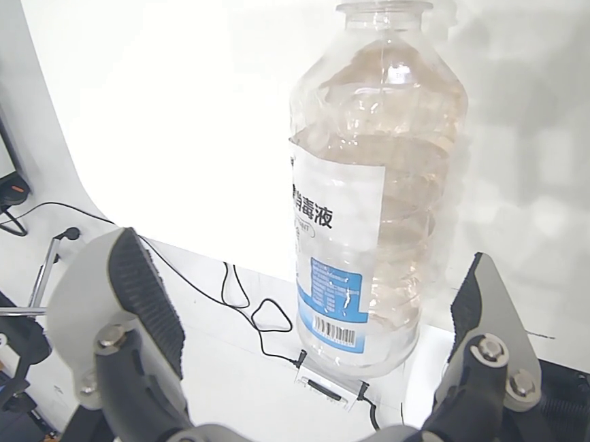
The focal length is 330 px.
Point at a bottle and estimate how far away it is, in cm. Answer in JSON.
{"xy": [378, 108], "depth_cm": 9.6}
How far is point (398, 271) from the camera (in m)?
0.123
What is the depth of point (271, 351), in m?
1.339
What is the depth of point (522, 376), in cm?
8.0
